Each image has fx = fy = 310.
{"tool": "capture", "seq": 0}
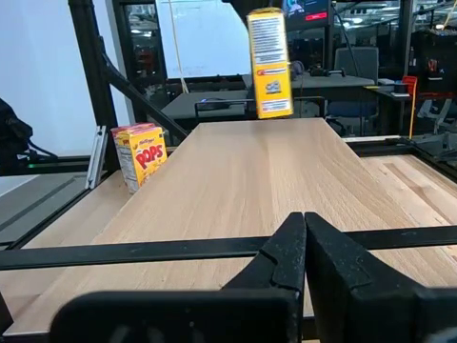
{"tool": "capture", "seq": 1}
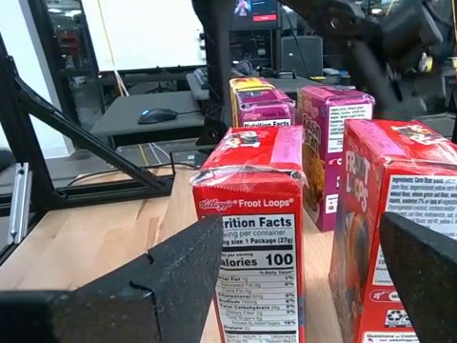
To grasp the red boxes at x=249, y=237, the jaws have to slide left.
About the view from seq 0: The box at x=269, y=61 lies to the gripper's left.
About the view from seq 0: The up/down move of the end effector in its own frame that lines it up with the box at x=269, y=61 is 0.05 metres up.
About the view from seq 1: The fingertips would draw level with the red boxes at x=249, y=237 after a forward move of 0.01 metres.
